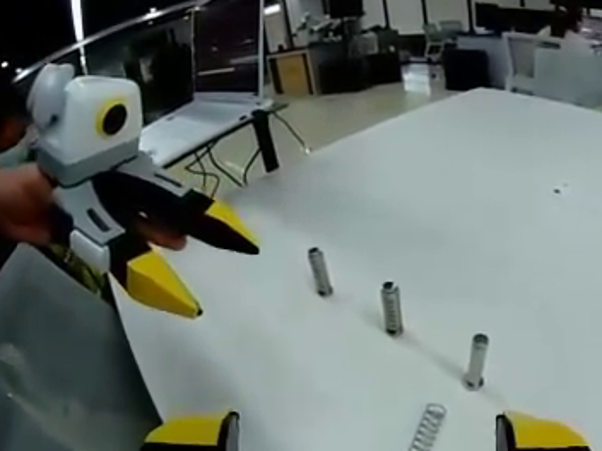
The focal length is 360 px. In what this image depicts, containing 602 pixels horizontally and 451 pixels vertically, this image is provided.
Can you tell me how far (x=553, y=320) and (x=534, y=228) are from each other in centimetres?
16.1

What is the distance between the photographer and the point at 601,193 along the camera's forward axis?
0.42 metres

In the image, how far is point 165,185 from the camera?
0.837ft

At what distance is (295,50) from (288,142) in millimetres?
2280

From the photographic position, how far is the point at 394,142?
73.7 cm

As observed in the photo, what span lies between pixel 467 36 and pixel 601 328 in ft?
16.27

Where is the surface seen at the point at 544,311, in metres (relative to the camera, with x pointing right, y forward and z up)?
(0.231, 0.283, -0.080)

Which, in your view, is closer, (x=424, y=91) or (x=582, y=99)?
(x=582, y=99)

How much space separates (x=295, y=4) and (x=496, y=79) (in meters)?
3.67

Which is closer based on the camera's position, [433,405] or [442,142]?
[433,405]

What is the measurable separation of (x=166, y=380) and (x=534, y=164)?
640 mm

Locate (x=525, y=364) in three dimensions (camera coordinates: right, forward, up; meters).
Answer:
(0.186, 0.245, -0.116)

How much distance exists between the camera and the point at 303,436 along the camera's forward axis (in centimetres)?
25.1

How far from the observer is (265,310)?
0.39 meters

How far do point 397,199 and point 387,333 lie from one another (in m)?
0.26

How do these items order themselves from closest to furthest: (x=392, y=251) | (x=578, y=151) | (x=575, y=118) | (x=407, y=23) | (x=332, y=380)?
(x=332, y=380) < (x=392, y=251) < (x=578, y=151) < (x=575, y=118) < (x=407, y=23)

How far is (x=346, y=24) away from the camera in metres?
4.87

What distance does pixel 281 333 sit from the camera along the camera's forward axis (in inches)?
13.95

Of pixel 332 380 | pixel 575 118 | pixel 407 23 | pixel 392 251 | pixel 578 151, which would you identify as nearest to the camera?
pixel 332 380

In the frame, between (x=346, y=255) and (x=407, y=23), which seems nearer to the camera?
(x=346, y=255)

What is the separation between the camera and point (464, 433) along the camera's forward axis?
0.703 feet

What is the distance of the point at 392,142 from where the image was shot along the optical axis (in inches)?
29.09

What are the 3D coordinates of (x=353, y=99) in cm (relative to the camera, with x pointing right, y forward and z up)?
(63.3, 449.9, 164.8)
